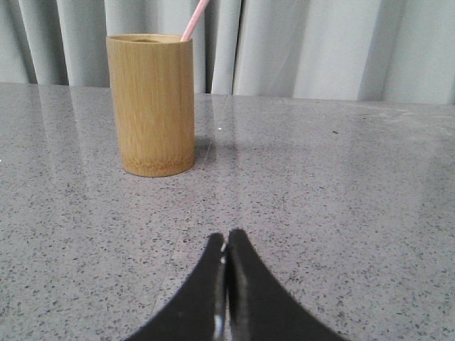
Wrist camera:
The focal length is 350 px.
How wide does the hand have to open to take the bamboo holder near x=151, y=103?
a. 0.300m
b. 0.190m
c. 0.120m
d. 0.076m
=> d
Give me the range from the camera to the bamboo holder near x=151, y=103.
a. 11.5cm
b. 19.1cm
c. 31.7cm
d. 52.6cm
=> c
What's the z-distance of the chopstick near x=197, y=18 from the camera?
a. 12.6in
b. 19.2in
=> a
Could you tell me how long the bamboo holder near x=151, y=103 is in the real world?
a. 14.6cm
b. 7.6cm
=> a
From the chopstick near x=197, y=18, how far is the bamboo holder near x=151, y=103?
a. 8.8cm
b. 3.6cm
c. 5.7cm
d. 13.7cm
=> a
